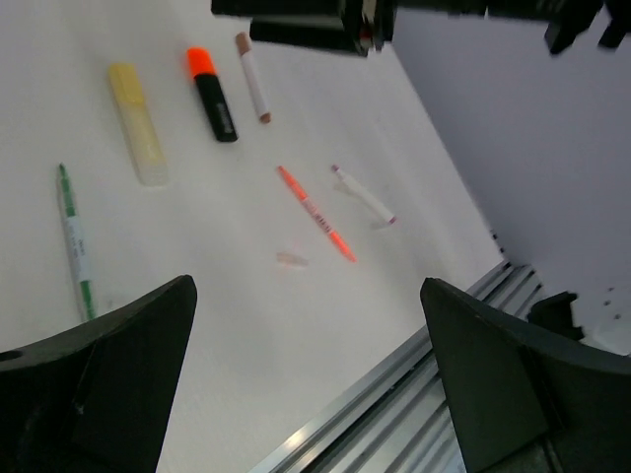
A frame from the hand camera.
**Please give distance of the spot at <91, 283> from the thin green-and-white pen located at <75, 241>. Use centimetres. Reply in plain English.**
The distance from the spot at <91, 283> to the thin green-and-white pen located at <75, 241> is 3.1 centimetres.

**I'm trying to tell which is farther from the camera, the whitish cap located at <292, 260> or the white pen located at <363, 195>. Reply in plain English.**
Measured from the camera, the farther of the whitish cap located at <292, 260> and the white pen located at <363, 195> is the white pen.

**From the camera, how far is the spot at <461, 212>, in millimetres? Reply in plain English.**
The spot at <461, 212> sits 664 millimetres from the camera.

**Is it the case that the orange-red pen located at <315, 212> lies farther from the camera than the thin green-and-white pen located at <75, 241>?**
Yes

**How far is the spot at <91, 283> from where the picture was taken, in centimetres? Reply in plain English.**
The range from the camera to the spot at <91, 283> is 26.8 centimetres.

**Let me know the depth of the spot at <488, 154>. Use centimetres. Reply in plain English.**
From the lens, the spot at <488, 154> is about 76.4 centimetres away.

